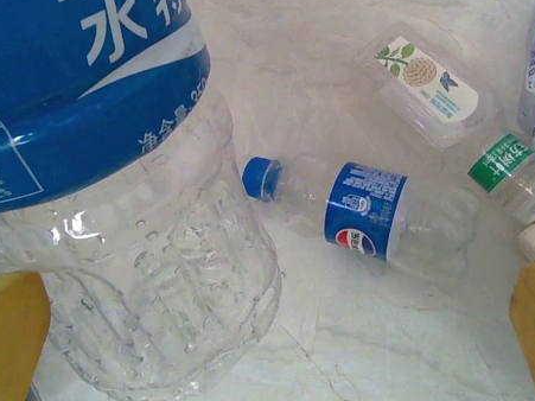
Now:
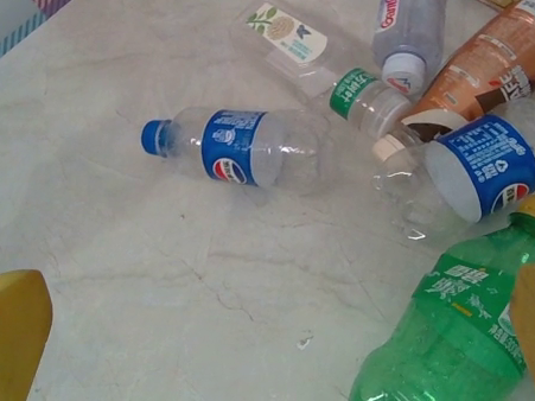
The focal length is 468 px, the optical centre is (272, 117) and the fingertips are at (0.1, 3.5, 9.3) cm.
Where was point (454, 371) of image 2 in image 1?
out of view
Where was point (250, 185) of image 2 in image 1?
[376, 258]
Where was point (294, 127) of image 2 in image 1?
[442, 205]
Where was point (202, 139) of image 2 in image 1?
[327, 200]
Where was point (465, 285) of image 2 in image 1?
out of view
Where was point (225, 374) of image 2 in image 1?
out of view
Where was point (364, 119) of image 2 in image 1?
[516, 199]
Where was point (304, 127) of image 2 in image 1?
[454, 207]
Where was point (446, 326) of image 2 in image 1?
out of view
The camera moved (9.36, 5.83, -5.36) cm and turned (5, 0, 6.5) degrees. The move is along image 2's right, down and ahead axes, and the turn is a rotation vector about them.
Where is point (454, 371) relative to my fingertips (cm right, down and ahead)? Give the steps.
Match in image 1: out of view, so can't triangulate
Estimated depth ≈ 21.6 cm
Right of the camera = (x − centre x) × depth ÷ focal length = (454 − 272) × 21.6 ÷ 468 = 8.4 cm
Down from the camera = (y − centre y) × depth ÷ focal length = (371 − 117) × 21.6 ÷ 468 = 11.7 cm
From the fingertips = (right, down, depth) − fingertips = (8.4, 11.7, 21.6) − (0.1, 3.5, 9.3) = (8.3, 8.2, 12.3) cm
Would the fingertips close on that exact spot? no
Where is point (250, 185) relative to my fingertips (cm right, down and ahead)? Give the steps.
Match in image 1: (376, 258)
Lens distortion: small
Without the rotation = (376, 258) rotated by (-5, 0, -6.5) degrees = (397, 291)
Parallax in x = 397 − 250 = 147 px
Pixels from centre = 397 − 272 = 125 px
Depth = (focal length × move right − pixels from centre × move ahead) ÷ parallax = (468 × 9.36 − 125 × (-5.36)) ÷ 147 = (4380.48 − (-670)) ÷ 147 = 5050.48 ÷ 147 = 34.4 cm
Right of the camera = (x − centre x) × depth ÷ focal length = (250 − 272) × 34.4 ÷ 468 = -1.6 cm
Down from the camera = (y − centre y) × depth ÷ focal length = (185 − 117) × 34.4 ÷ 468 = 5.0 cm
From the fingertips = (right, down, depth) − fingertips = (-1.6, 5.0, 34.4) − (0.1, 3.5, 9.3) = (-1.7, 1.5, 25.1) cm
Would the fingertips close on that exact spot? no
